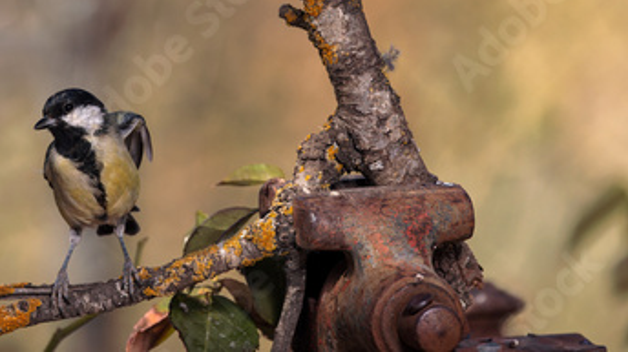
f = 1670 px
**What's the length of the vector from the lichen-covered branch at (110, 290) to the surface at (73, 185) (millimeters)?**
71 mm

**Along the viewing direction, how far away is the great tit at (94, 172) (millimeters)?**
874 mm

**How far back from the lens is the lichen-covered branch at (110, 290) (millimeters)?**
828 mm

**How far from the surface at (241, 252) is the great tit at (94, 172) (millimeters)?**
98 mm

